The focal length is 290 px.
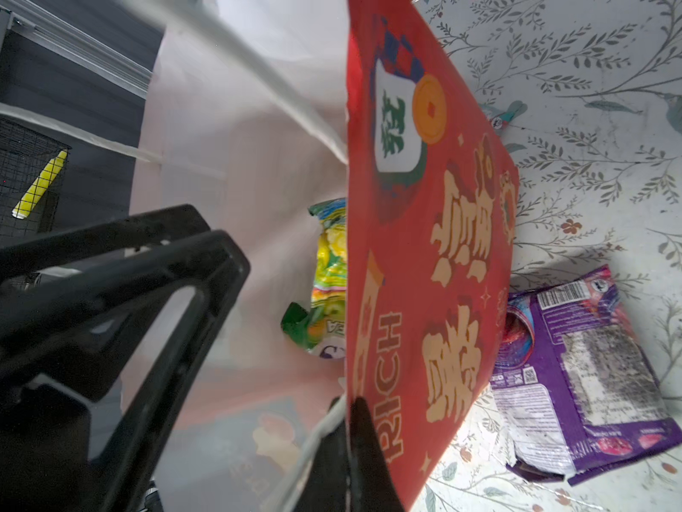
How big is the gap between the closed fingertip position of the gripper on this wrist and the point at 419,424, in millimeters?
33

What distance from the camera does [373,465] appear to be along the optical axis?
66 mm

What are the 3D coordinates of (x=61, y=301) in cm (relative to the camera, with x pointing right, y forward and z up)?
(-6.2, 6.6, -0.9)

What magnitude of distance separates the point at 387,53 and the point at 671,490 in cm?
35.1

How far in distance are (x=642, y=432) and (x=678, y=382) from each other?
0.07 metres

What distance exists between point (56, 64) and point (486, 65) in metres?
0.80

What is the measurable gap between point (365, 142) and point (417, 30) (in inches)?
2.09

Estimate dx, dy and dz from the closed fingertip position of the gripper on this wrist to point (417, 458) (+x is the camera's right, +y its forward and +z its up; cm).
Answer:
(2.5, 1.5, -2.4)

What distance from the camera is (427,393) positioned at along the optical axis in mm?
116

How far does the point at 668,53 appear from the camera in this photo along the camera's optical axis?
0.24m

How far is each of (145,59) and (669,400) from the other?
951 mm

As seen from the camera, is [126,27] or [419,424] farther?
[126,27]

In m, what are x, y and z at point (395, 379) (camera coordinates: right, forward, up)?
(0.018, 0.095, -0.038)

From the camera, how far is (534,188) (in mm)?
291

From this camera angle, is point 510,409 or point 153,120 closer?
point 153,120

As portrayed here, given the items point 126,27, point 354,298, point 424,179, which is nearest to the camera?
point 354,298

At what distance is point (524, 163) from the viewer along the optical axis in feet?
0.98

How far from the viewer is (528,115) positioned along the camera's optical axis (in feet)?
0.99

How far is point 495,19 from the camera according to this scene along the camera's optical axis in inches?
13.22

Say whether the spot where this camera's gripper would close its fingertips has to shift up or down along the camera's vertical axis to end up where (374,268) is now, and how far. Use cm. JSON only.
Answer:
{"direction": "up", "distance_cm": 4.6}

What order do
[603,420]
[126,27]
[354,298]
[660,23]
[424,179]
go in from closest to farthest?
[354,298], [424,179], [603,420], [660,23], [126,27]

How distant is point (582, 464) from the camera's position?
0.671 ft

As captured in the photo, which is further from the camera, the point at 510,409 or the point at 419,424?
the point at 510,409

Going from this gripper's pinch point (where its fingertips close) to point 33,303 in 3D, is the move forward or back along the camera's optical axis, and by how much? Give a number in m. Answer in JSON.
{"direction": "back", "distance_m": 0.033}

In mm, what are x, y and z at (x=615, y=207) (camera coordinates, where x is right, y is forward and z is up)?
(249, 250, 41)

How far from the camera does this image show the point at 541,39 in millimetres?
302

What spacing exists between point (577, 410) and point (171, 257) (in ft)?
0.92
